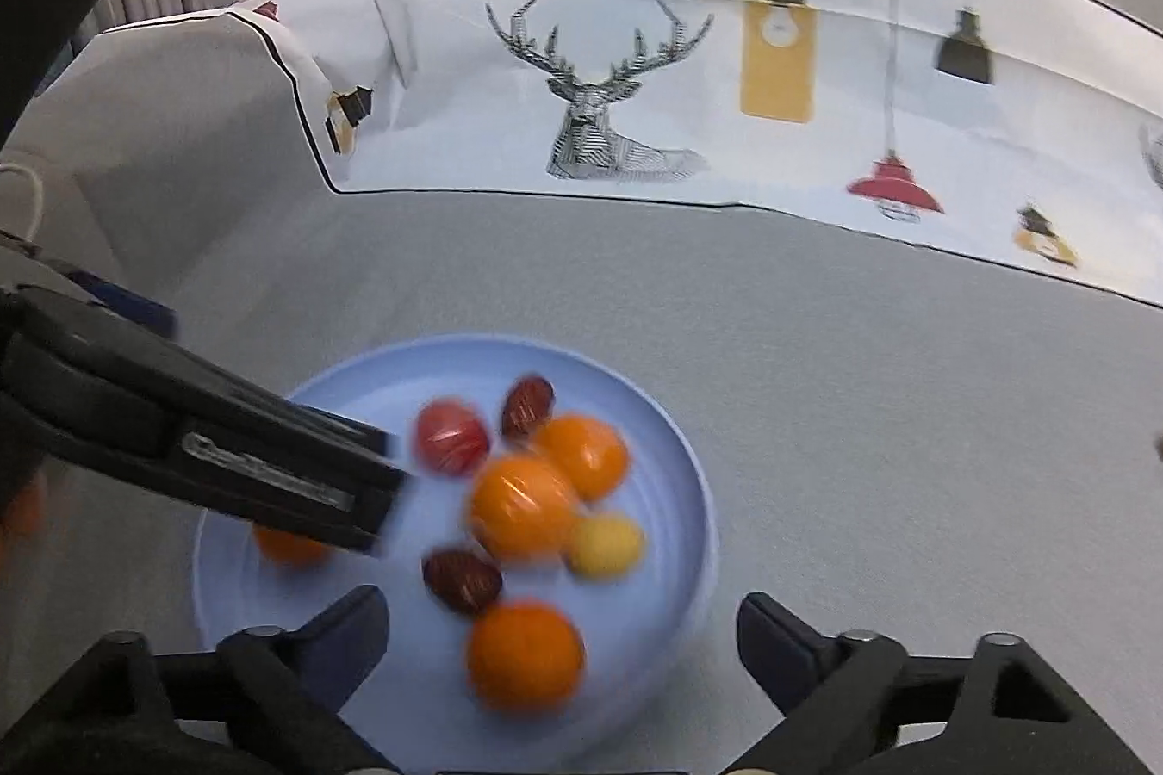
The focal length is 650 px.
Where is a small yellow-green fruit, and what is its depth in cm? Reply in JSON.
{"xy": [605, 544], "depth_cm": 22.3}
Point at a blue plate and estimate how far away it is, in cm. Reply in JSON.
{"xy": [419, 711], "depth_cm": 19.8}
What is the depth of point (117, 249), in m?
0.280
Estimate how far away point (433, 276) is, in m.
0.374
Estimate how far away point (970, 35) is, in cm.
37.3
